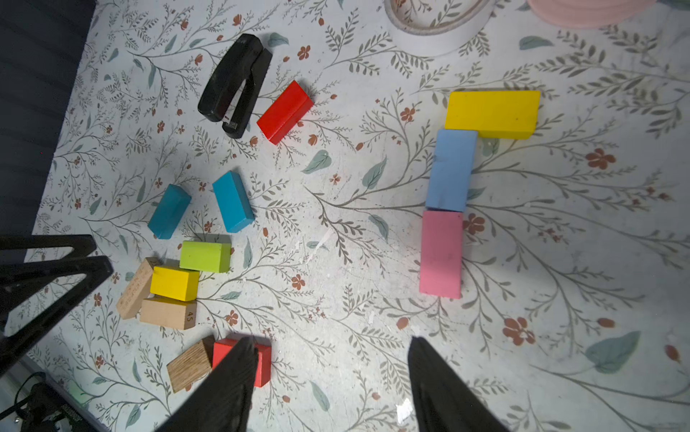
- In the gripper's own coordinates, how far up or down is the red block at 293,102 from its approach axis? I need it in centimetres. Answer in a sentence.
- The up/down move of the end effector in its own frame that lines it up with the red block at 293,102 is 7.0 cm up.
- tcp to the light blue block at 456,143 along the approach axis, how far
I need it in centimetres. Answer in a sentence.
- Along the tool axis, the light blue block at 456,143 sits beyond the tool tip by 13.2 cm.
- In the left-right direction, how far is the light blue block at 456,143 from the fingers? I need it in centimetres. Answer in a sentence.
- The left/right gap between the gripper fingers and the light blue block at 456,143 measures 9.5 cm right.
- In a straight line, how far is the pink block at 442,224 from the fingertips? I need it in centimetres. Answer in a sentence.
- Right now, the pink block at 442,224 is 13.1 cm from the gripper tips.
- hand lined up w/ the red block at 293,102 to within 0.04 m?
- no
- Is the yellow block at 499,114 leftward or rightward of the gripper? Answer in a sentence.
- In this image, the yellow block at 499,114 sits on the gripper's right.
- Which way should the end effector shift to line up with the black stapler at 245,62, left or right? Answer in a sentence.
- Measured against the claw, the black stapler at 245,62 lies left.
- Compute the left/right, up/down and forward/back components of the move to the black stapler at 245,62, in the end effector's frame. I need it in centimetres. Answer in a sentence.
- The fingertips will meet the black stapler at 245,62 after a gripper-frame move of 10.0 cm left, 10.6 cm up and 24.1 cm forward.
